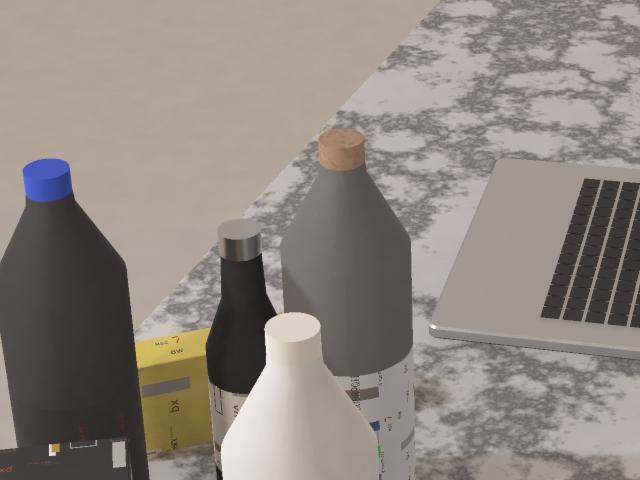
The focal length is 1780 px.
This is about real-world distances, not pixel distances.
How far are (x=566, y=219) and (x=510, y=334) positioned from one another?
210 millimetres

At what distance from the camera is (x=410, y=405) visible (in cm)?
123.8

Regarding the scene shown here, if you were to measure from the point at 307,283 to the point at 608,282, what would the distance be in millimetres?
475

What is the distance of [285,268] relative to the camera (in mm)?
1184

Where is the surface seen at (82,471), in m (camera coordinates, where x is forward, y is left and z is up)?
(1.050, 0.140, -0.137)

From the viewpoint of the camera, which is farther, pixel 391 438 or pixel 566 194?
pixel 566 194

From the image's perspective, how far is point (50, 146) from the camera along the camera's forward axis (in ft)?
12.52

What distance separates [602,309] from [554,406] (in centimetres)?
13.7

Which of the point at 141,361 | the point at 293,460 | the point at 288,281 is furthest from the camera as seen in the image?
the point at 141,361

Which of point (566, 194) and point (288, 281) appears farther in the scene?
point (566, 194)

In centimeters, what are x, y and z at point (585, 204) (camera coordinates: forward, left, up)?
(169.3, -25.3, 3.4)

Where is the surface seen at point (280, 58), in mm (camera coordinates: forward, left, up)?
(4182, 93, 427)

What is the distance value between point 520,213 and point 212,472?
18.35 inches

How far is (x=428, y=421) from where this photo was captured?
4.636ft

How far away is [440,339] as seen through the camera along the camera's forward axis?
4.982 feet

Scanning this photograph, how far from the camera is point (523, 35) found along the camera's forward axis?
2.09m

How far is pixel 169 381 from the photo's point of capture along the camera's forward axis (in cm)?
136.3

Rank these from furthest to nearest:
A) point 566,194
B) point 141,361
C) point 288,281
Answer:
1. point 566,194
2. point 141,361
3. point 288,281

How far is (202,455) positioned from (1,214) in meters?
2.24

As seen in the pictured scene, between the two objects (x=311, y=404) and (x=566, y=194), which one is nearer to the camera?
(x=311, y=404)

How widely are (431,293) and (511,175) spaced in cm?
22.1

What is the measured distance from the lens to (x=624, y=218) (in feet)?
5.47

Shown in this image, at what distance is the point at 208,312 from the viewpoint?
5.162ft
